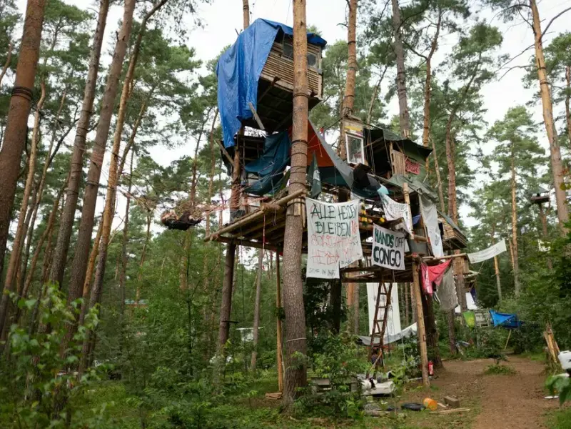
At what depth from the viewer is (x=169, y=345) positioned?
895 cm

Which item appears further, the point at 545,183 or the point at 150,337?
the point at 545,183

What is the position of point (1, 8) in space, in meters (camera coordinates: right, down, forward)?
(-11.24, -8.13, 16.30)

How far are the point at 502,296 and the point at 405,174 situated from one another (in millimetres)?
27490

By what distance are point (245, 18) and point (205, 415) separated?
11040mm

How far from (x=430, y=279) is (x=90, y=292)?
13.9 m

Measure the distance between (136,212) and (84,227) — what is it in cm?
2805

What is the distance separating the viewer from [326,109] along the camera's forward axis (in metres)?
23.3

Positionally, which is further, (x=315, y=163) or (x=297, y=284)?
(x=315, y=163)

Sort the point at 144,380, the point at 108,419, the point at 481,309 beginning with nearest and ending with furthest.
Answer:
the point at 108,419 → the point at 144,380 → the point at 481,309

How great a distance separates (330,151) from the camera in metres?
10.2

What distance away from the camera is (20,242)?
15.8m

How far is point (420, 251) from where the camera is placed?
11.3 metres

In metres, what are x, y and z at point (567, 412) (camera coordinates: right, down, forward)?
(4.23, 2.96, 6.18)

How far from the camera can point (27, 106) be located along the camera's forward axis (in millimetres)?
5398

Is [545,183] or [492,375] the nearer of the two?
[492,375]

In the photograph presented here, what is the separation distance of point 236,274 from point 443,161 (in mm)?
15850

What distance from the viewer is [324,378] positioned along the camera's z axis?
8.07m

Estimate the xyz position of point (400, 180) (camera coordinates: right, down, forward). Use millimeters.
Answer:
(3288, -967, 11734)

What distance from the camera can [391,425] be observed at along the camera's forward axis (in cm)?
592

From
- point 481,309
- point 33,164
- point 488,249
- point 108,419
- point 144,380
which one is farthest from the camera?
point 481,309

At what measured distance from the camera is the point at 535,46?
13.2 meters

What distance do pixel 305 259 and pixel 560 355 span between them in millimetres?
25913
